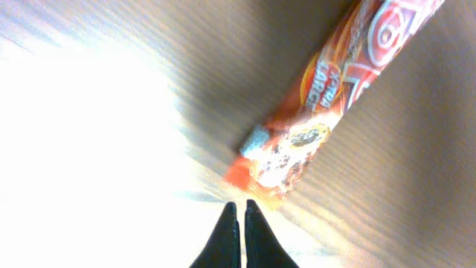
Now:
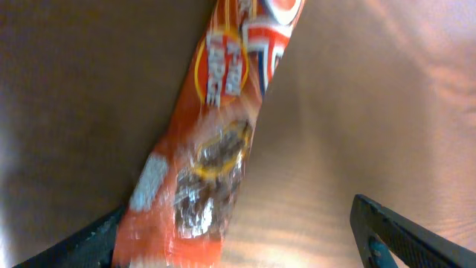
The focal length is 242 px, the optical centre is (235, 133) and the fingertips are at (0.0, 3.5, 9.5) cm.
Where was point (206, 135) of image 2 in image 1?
[299, 126]
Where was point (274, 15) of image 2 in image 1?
[371, 59]
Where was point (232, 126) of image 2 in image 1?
[317, 126]
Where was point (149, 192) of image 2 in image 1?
[254, 148]
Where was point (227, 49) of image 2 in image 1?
[330, 75]
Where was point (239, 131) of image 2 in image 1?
[321, 131]
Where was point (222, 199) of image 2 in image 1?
[294, 169]
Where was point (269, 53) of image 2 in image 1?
[359, 85]
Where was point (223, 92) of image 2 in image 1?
[318, 102]
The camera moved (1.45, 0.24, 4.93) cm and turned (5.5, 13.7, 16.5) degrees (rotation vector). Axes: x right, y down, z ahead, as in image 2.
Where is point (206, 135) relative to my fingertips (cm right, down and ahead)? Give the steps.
In image 1: (299, 126)
Lens distortion: small
With the camera's turn undone = (299, 126) rotated by (-5.5, -13.7, -16.5) degrees = (239, 140)
Disparity in x = 239 − 206 = 33 px
Pixels from centre = 239 − 235 = 4 px
Depth = (focal length × move right − pixels from centre × move ahead) / disparity = (242 × 1.45 − 4 × 4.93) / 33 = (350.9 − 19.72) / 33 = 331.18 / 33 = 10.0 cm
Right of the camera = (x − centre x) × depth / focal length = (206 − 235) × 10.0 / 242 = -1.2 cm
Down from the camera = (y − centre y) × depth / focal length = (135 − 133) × 10.0 / 242 = 0.1 cm
Offset = (right, down, depth) − fingertips = (-1.2, 0.1, 10.0) − (0.0, 3.5, 9.5) = (-1.2, -3.4, 0.5) cm
Is that point where the fingertips would close? no
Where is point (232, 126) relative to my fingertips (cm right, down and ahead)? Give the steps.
In image 1: (317, 126)
Lens distortion: small
With the camera's turn undone = (317, 126) rotated by (-5.5, -13.7, -16.5) degrees = (255, 135)
Disparity in x = 255 − 232 = 23 px
Pixels from centre = 255 − 235 = 20 px
Depth = (focal length × move right − pixels from centre × move ahead) / disparity = (242 × 1.45 − 20 × 4.93) / 23 = (350.9 − 98.6) / 23 = 252.3 / 23 = 11.0 cm
Right of the camera = (x − centre x) × depth / focal length = (232 − 235) × 11.0 / 242 = -0.1 cm
Down from the camera = (y − centre y) × depth / focal length = (126 − 133) × 11.0 / 242 = -0.3 cm
Offset = (right, down, depth) − fingertips = (-0.1, -0.3, 11.0) − (0.0, 3.5, 9.5) = (-0.1, -3.8, 1.5) cm
Is that point where the fingertips would close? no
